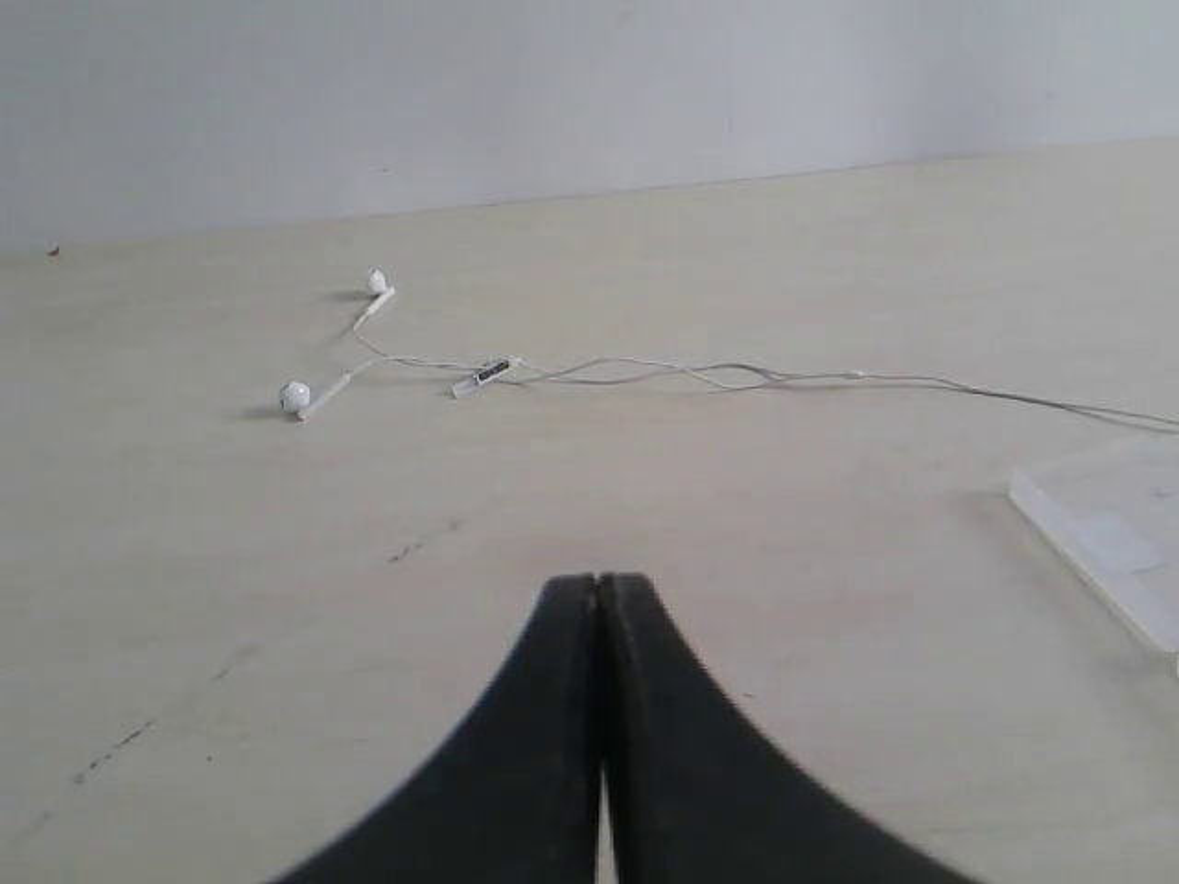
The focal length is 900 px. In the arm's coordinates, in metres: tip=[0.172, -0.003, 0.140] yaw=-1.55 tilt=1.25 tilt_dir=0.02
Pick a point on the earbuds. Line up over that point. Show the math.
Earbuds: pixel (297, 396)
Spot straight below the gripper: below the picture
Gap right in the picture ≈ -0.149 m
Gap up in the picture ≈ 0.287 m
Picture right, in the arm's axes = (cos(yaw), sin(yaw)) = (cos(-1.55), sin(-1.55)) = (0.021, -1.000)
Picture up, in the arm's axes = (-sin(yaw), cos(yaw)) = (1.000, 0.021)
Move = gap right · picture right + gap up · picture up = -0.149 · (0.021, -1.000) + 0.287 · (1.000, 0.021) = (0.284, 0.155) m
New position = tip + move = (0.172, -0.003) + (0.284, 0.155) = (0.456, 0.152) m
Distance to move = √(0.284² + 0.155²) = 0.324 m
Lined up to begin with (within 0.02 m)? 0.324 ≥ 0.02, so no
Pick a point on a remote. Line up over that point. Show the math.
Remote: pixel (487, 372)
Spot straight below the gripper: below the picture
Gap right in the picture ≈ -0.055 m
Gap up in the picture ≈ 0.314 m
Picture right, in the arm's axes = (cos(yaw), sin(yaw)) = (cos(-1.55), sin(-1.55)) = (0.021, -1.000)
Picture up, in the arm's axes = (-sin(yaw), cos(yaw)) = (1.000, 0.021)
Move = gap right · picture right + gap up · picture up = -0.055 · (0.021, -1.000) + 0.314 · (1.000, 0.021) = (0.313, 0.062) m
New position = tip + move = (0.172, -0.003) + (0.313, 0.062) = (0.485, 0.059) m
Distance to move = √(0.313² + 0.062²) = 0.319 m
Lined up to begin with (within 0.02 m)? 0.319 ≥ 0.02, so no
